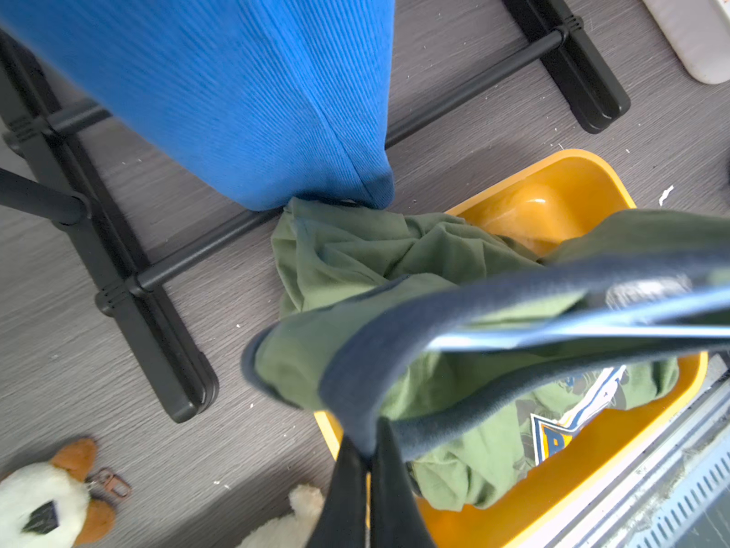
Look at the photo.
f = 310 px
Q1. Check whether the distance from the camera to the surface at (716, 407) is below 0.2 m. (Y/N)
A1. N

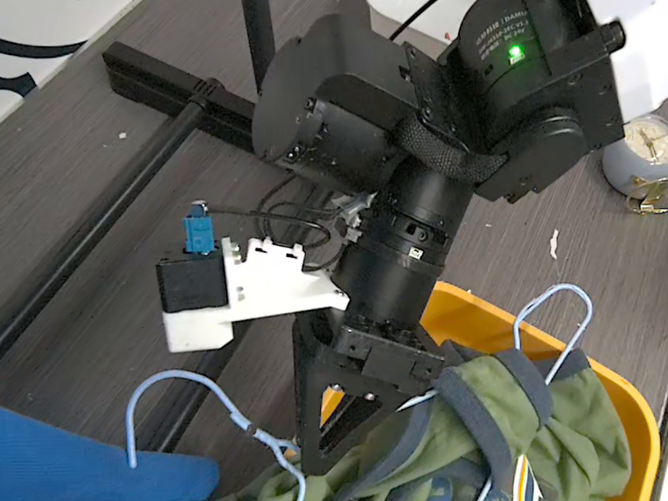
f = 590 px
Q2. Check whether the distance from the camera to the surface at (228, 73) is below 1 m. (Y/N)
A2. Y

